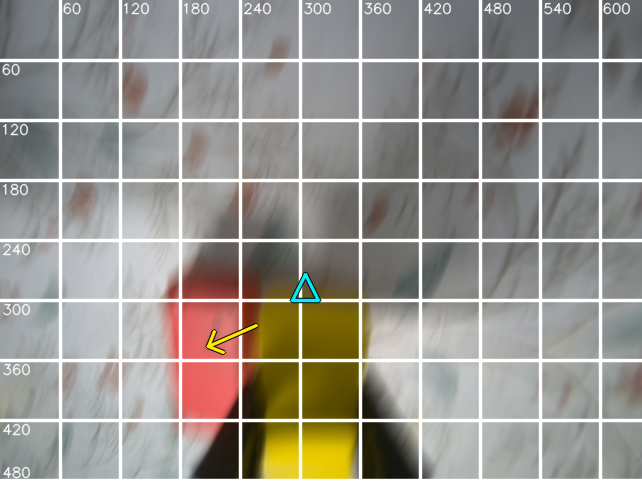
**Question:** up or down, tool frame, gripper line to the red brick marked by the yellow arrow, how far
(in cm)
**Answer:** Offset is 1.1 centimeters up.

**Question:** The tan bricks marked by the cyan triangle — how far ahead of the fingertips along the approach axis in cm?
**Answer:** Something like 2.9 centimeters.

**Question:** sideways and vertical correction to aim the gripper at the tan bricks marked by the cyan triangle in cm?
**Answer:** I'd say 0.1 centimeters left and 1.9 centimeters up.

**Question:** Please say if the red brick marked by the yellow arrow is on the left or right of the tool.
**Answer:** Going by the photo, left.

